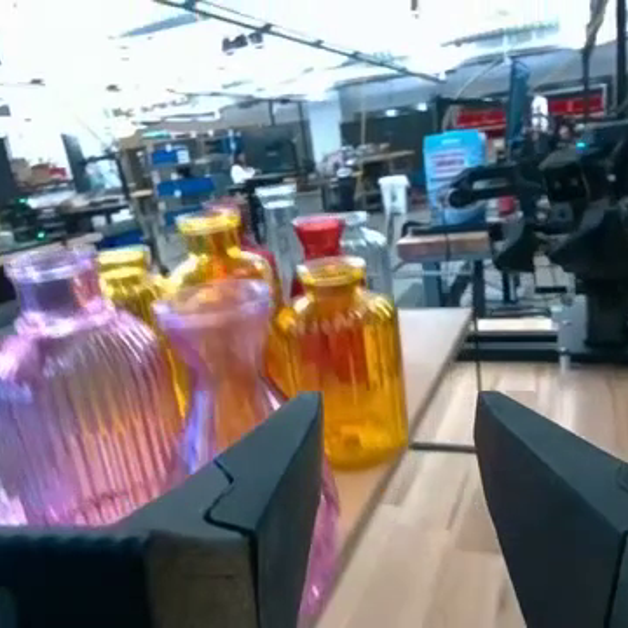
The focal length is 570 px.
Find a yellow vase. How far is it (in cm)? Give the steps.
Location: (339, 323)
Opposite edges: (291, 374), (400, 348)
Size in pixels = sqrt((400 - 291)^2 + (374 - 348)^2) = 112 px
Actual size: about 5.4 cm
Depth = focal length * actual size / size in pixels = 570 * 5.4 / 112 = 27.5 cm
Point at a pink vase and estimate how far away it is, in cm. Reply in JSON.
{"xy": [82, 407], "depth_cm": 18.9}
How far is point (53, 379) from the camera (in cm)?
18.5
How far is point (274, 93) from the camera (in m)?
5.270
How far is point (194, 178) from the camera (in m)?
5.334
